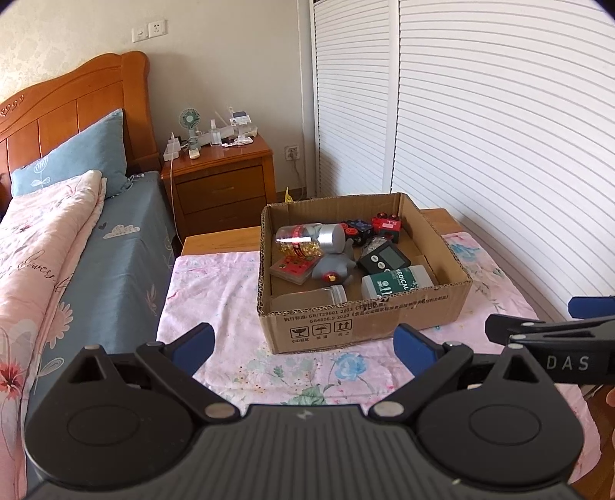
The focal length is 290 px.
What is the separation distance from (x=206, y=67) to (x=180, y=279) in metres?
1.32

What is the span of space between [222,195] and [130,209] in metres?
0.40

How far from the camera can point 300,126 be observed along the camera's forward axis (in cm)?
154.1

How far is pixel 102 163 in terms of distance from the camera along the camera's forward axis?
88.1 centimetres

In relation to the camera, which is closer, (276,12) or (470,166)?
(470,166)

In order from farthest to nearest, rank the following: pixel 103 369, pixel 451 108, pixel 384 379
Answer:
pixel 451 108
pixel 384 379
pixel 103 369

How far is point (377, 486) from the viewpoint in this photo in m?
0.04

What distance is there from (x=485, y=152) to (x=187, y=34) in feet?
4.80

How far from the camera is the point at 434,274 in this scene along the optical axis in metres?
0.35

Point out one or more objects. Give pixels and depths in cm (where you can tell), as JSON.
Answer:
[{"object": "green bottle", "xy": [396, 284], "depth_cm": 30.2}, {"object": "cardboard box", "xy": [365, 323], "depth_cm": 28.3}, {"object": "bed", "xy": [77, 250], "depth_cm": 57.1}, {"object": "clear jar", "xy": [307, 240]}]

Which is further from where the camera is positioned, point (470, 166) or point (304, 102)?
point (304, 102)

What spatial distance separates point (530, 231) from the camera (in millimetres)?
442

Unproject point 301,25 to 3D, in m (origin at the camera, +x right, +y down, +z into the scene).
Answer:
(-0.003, -1.305, 1.233)

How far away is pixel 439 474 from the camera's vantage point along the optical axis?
0.114ft

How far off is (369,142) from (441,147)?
16.88 inches

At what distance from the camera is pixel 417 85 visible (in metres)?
0.65

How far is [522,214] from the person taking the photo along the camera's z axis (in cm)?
45.3

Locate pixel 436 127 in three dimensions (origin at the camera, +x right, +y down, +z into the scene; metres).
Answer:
(0.361, -0.336, 0.643)
